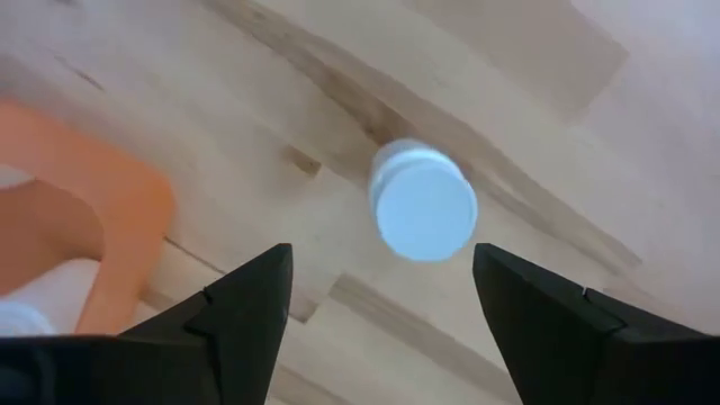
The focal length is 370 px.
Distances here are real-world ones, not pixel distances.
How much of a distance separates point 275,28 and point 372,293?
0.152 metres

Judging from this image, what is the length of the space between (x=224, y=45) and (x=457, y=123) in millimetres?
125

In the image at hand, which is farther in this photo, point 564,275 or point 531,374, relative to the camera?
point 564,275

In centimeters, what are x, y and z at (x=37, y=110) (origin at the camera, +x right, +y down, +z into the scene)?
(-17.1, -4.9, 19.4)

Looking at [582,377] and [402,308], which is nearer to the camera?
[582,377]

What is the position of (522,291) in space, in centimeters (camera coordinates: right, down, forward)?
(3.7, 2.0, 8.1)

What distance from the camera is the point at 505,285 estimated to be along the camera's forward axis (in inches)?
3.47

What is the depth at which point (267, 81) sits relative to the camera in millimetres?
188

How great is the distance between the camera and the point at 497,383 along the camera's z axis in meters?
0.230

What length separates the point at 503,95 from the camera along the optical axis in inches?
7.39

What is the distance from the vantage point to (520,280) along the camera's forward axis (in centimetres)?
8.1

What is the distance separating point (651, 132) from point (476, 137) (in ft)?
0.303

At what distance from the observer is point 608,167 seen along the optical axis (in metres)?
0.196

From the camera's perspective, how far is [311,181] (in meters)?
0.201

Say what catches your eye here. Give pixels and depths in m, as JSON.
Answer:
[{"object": "sixth", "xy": [422, 210], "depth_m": 0.137}]

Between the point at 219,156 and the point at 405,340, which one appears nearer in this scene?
the point at 219,156

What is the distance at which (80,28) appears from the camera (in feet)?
0.602

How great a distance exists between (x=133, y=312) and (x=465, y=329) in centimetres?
20.0
